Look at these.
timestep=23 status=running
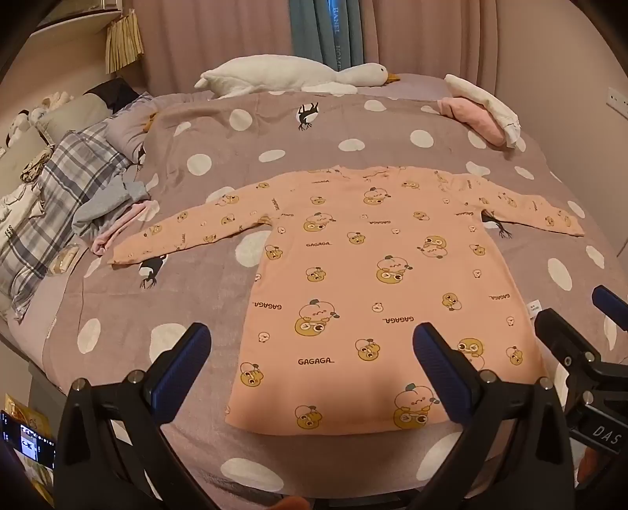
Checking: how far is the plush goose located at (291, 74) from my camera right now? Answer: 63.9 centimeters.
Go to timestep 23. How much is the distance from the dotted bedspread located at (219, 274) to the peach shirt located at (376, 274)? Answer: 21.1 centimeters.
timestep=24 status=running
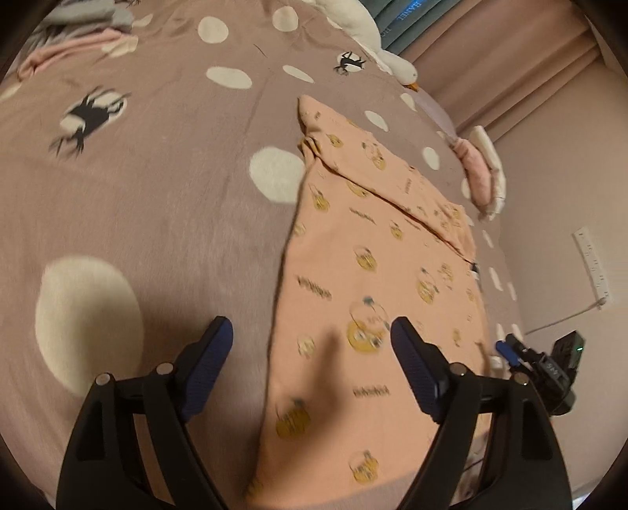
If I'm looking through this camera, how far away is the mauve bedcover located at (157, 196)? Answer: 12.7 centimeters.
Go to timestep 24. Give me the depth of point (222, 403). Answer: 9.7 centimeters.
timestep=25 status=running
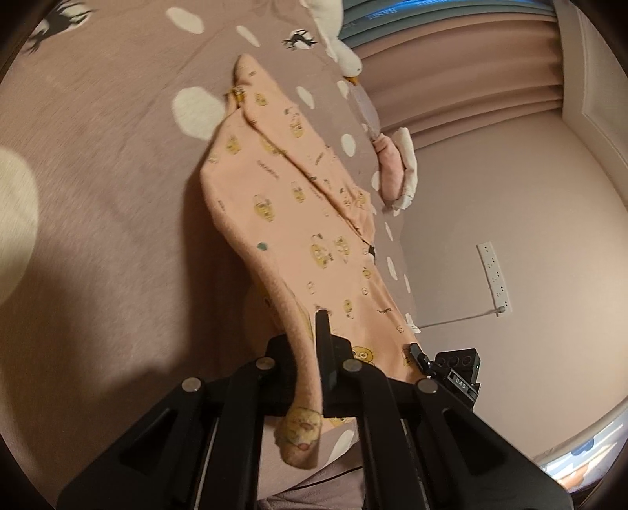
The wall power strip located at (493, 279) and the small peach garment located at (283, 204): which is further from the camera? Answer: The wall power strip.
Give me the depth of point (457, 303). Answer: 107.3 centimeters.
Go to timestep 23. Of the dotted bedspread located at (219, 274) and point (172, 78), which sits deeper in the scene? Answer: Point (172, 78).
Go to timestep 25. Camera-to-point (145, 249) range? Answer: 10.2 centimeters.
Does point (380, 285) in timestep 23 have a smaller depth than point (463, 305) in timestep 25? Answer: Yes.
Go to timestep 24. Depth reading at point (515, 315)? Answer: 51.9 centimeters.
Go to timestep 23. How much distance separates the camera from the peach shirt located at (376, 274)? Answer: 29.0 centimeters.
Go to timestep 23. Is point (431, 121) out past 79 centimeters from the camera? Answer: No.
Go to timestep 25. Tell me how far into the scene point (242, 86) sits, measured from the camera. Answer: 21.2 centimeters.
